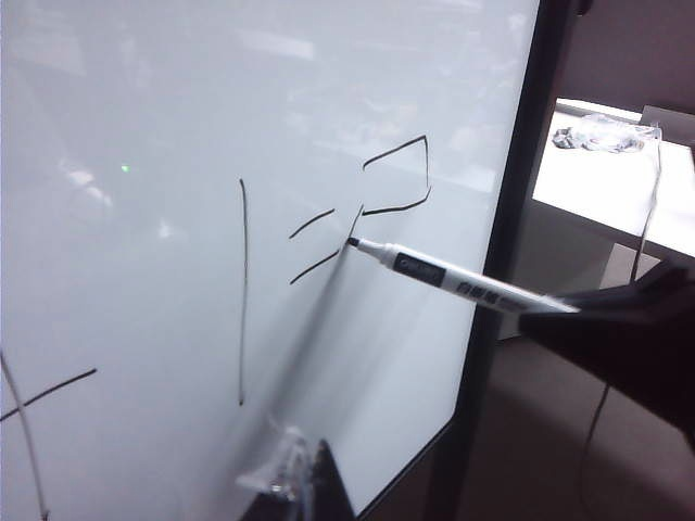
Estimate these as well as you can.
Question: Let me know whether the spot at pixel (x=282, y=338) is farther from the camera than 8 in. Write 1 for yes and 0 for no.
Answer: 1

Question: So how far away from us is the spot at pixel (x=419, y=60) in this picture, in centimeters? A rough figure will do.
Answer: It's about 28 cm away.

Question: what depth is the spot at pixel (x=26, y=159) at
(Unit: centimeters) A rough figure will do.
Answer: The spot at pixel (x=26, y=159) sits about 15 cm away.

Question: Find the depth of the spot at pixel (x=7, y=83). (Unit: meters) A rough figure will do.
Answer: It's about 0.14 m away.

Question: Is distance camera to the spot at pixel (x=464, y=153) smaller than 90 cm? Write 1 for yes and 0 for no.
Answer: 1

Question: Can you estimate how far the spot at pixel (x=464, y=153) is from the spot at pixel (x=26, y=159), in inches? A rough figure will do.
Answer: Best guess: 11 in.

